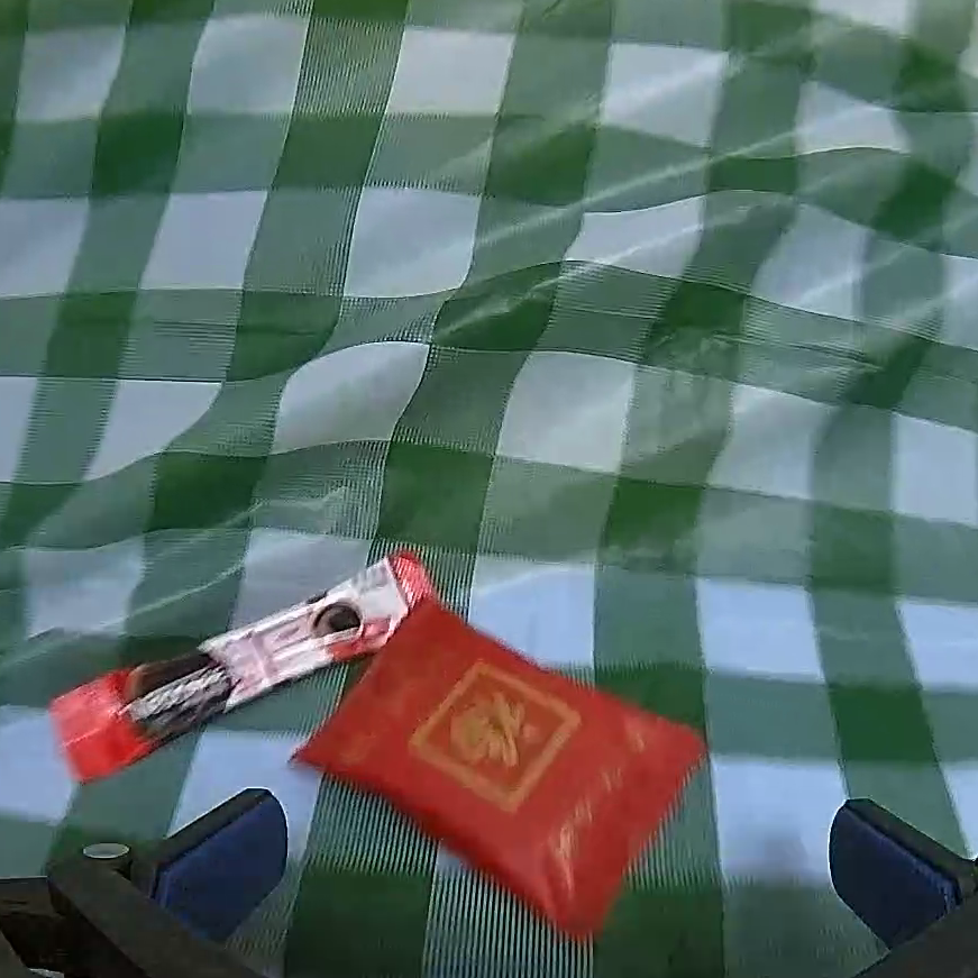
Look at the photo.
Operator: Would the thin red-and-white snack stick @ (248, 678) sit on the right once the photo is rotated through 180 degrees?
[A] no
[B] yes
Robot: [B]
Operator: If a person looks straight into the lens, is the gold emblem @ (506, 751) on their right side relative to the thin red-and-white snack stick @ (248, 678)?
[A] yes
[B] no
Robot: [B]
